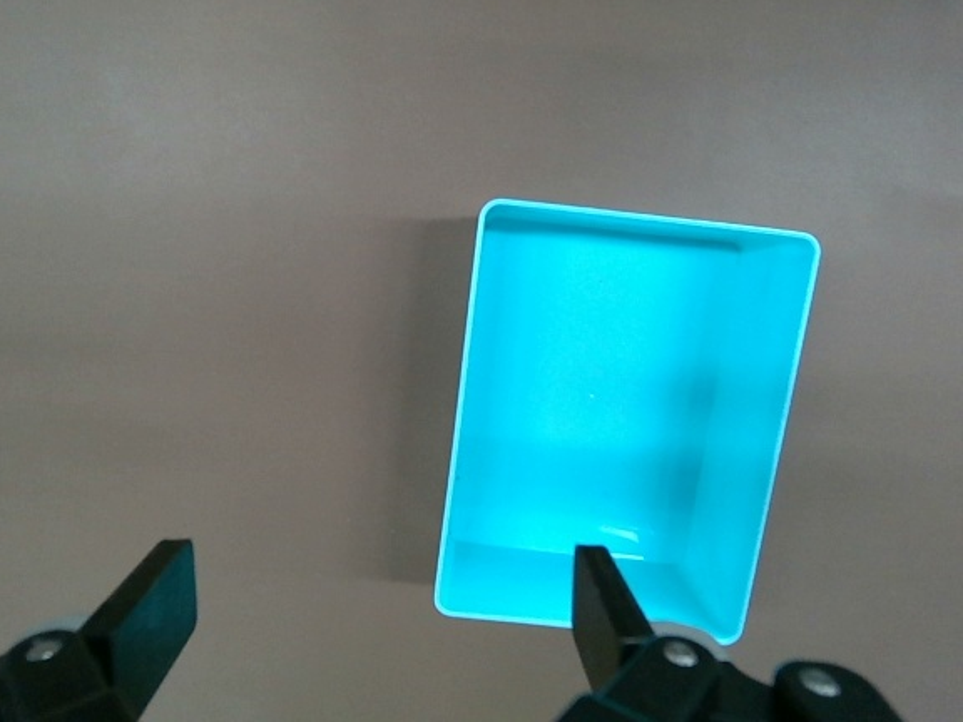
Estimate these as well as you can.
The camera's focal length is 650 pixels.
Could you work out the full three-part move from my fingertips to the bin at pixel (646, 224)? 17.4 centimetres to the right, 9.6 centimetres up, 33.0 centimetres forward
